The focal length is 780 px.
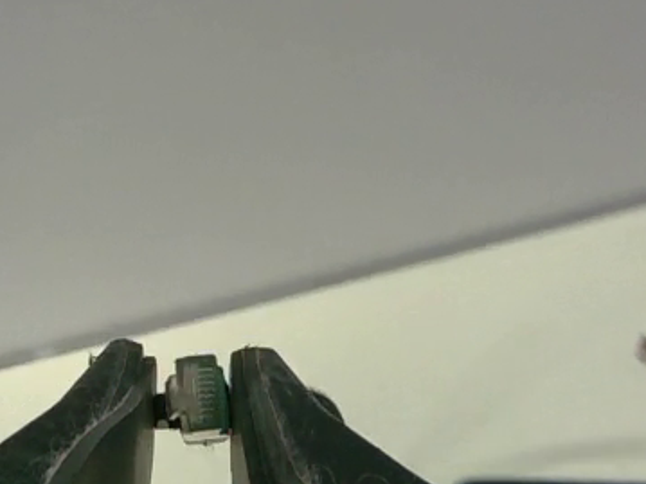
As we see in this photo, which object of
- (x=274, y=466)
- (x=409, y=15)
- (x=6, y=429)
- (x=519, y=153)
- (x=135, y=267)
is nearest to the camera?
(x=274, y=466)

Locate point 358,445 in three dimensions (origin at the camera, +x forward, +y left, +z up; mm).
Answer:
(93, -4, -24)

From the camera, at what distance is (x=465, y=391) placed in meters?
0.44

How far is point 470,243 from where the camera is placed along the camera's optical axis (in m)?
0.47

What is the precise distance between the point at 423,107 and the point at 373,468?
0.27 meters

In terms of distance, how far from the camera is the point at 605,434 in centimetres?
38.7

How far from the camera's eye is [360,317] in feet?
1.65

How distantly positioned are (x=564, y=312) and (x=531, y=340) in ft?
0.07

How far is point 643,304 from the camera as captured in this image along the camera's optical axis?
398mm

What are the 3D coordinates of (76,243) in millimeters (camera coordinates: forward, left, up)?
(481, 157, -1)

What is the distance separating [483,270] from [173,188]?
0.596 feet

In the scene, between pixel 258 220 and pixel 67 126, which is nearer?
pixel 67 126

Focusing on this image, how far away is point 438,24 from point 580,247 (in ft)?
0.60

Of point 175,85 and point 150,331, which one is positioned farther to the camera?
point 150,331

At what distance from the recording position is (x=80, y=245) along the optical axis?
48.5 centimetres

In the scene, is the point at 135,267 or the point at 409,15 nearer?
the point at 409,15

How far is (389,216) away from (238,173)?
0.299 ft

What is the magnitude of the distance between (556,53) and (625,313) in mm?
152

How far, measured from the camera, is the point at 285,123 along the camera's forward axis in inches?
13.93

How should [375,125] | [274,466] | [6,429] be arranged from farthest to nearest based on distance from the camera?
[6,429], [375,125], [274,466]

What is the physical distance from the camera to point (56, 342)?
0.68 meters

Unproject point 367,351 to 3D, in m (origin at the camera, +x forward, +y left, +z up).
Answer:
(0.488, -0.026, -0.067)

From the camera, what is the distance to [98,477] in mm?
79
